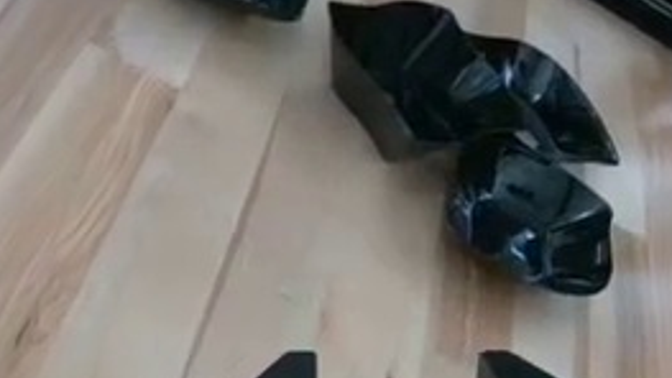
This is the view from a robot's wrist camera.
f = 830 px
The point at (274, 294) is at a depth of 32 cm.
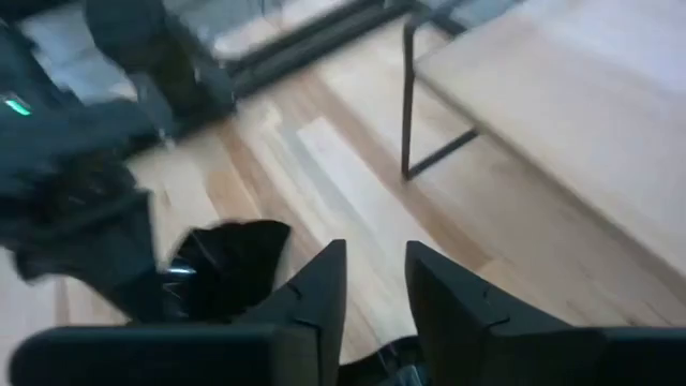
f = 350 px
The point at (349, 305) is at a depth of 32 cm.
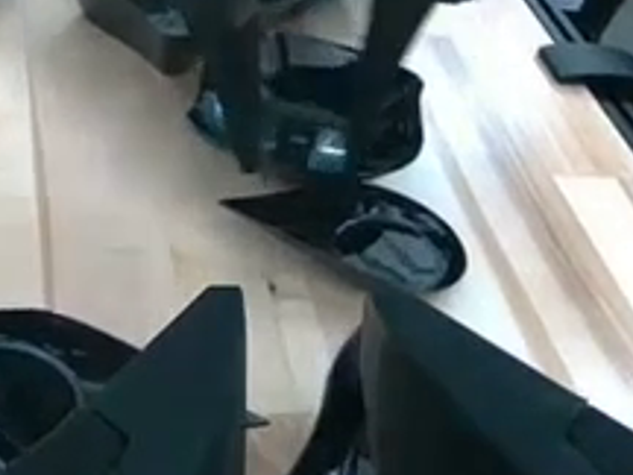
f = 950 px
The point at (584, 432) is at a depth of 7 cm.
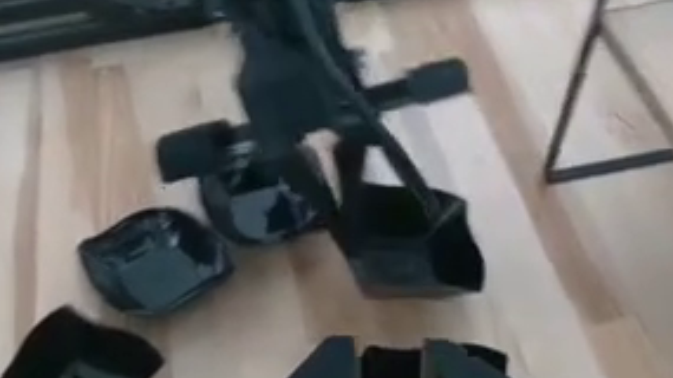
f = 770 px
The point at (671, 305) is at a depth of 50 cm.
